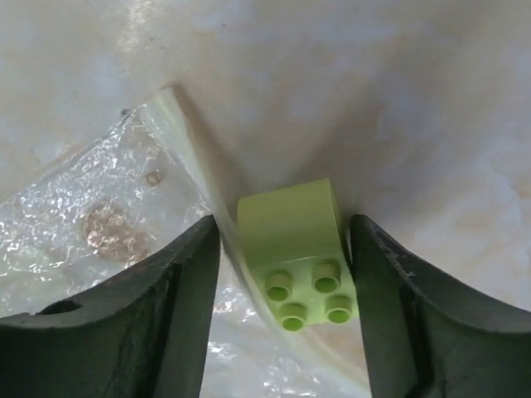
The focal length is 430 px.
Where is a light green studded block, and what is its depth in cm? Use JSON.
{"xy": [289, 216], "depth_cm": 13.2}
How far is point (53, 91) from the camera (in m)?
0.127
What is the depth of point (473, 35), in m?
0.113
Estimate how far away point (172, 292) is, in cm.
8.8
